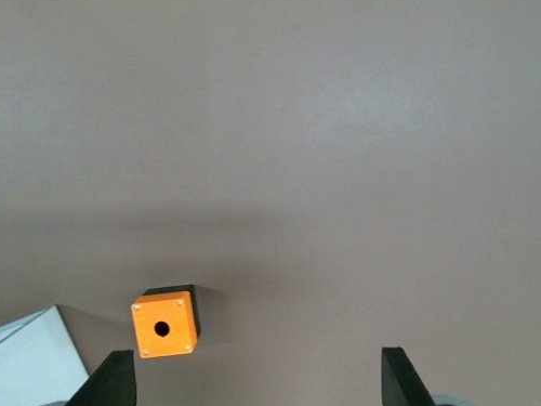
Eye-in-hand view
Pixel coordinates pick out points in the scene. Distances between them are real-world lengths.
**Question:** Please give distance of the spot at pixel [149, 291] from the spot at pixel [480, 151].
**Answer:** Roughly 51.9 cm in a straight line.

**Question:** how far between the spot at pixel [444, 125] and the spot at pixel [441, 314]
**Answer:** ~27.8 cm

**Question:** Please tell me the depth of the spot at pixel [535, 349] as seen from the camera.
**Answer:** The camera is 61.4 cm from the spot at pixel [535, 349].

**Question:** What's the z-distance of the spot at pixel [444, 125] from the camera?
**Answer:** Roughly 57.5 cm from the viewpoint.

